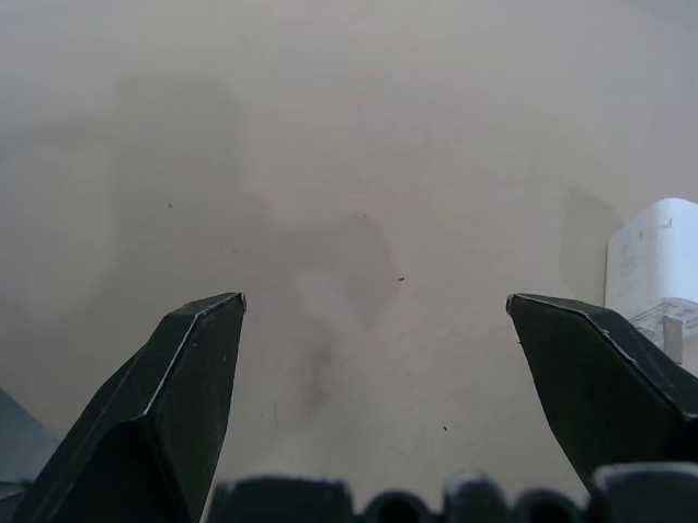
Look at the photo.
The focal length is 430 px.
Figure out whether the spot at pixel (549, 350) or the spot at pixel (575, 183) is nearer the camera.
Answer:
the spot at pixel (549, 350)
Need the farther of the spot at pixel (377, 332) and the spot at pixel (392, 219) from the camera.
Answer:
the spot at pixel (392, 219)
How much distance separates the camera from the spot at pixel (277, 132)? Roughly is fine.
Answer:
approx. 21cm
Estimate depth: the spot at pixel (395, 357). Roughly is fine.
Answer:
approx. 17cm
Range to the spot at pixel (186, 288)? Roughly is fine.
Answer:
approx. 17cm
